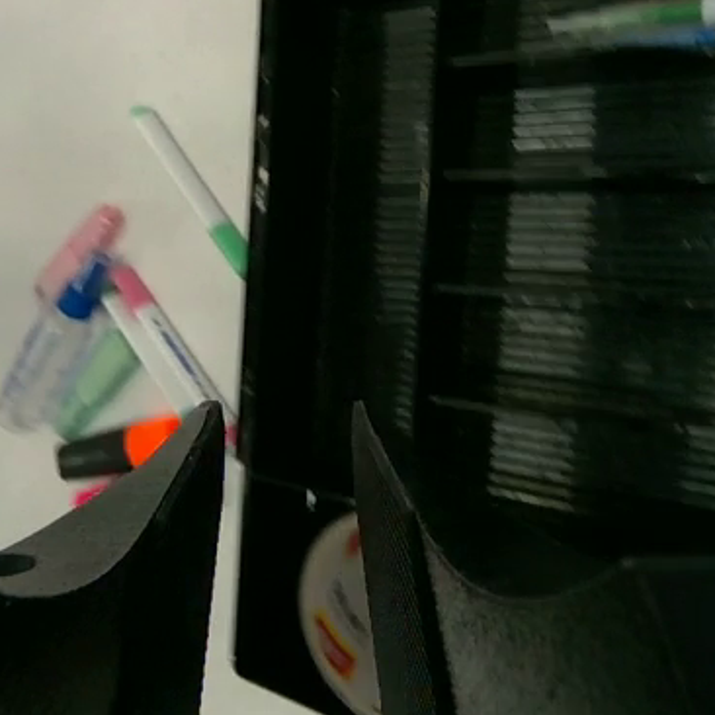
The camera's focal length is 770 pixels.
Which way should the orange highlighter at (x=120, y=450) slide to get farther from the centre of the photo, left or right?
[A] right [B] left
B
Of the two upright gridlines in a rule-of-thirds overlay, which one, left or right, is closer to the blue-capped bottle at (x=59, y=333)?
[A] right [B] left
B
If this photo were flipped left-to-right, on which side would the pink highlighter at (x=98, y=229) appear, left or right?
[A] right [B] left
A
